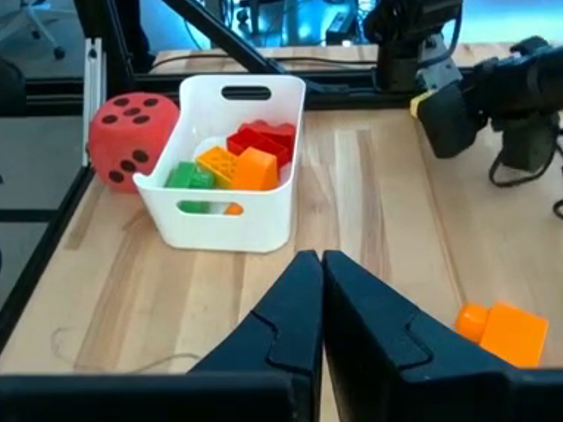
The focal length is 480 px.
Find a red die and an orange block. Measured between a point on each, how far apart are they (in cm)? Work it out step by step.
Red die: pixel (135, 118), depth ≈ 47.8 cm
Orange block: pixel (501, 328), depth ≈ 33.7 cm
Gap in the image plane ≈ 34.7 cm
Depth gap = 47.8 - 33.7 = 14.1 cm
Straight-line distance = sqrt(gap in the image plane^2 + depth gap^2) = sqrt(34.7^2 + 14.1^2) = 37.5 cm
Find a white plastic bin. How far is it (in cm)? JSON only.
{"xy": [257, 230], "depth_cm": 41.7}
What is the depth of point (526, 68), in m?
0.417
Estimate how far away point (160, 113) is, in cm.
48.1
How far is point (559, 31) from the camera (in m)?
2.637
